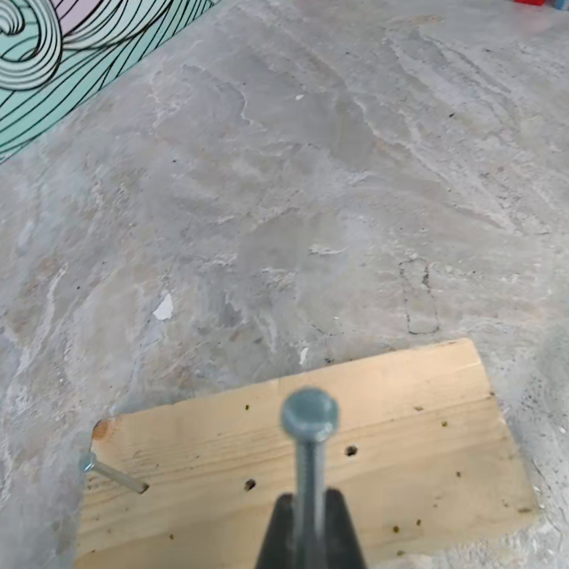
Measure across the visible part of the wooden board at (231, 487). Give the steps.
Actual span ≈ 20.3 cm
Endpoints: (80, 518), (509, 432)
Span in pixels = sqrt((509 - 80)^2 + (518 - 432)^2) = 438 px
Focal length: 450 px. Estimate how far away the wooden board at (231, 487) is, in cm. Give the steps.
Distance from the camera = focal length * actual span / span in pixels = 450 * 20.3 / 438 = 20.9 cm
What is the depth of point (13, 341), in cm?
33.6
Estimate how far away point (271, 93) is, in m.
0.473
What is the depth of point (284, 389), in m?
0.232
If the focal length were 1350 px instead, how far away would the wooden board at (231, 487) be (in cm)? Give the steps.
Distance from the camera = focal length * actual span / span in pixels = 1350 * 20.3 / 438 = 62.6 cm
